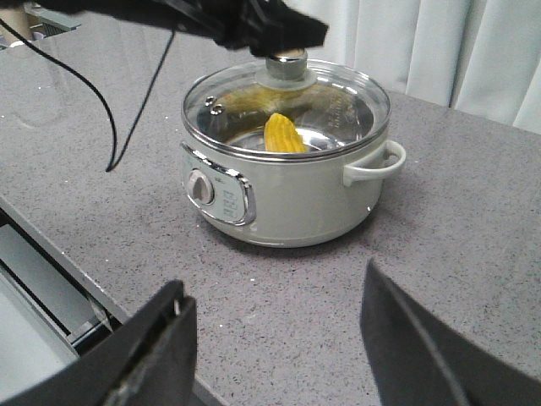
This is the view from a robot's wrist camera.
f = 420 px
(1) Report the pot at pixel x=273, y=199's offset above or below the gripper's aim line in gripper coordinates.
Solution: down by 8.0 centimetres
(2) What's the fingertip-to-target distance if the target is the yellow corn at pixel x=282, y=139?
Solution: 39.6 centimetres
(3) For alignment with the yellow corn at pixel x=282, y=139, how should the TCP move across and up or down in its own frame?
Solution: right by 1.2 centimetres, then down by 4.4 centimetres
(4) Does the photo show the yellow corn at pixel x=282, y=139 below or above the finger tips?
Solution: above
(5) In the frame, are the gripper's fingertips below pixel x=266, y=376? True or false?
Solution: false
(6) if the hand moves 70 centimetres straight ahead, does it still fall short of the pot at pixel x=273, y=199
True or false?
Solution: false
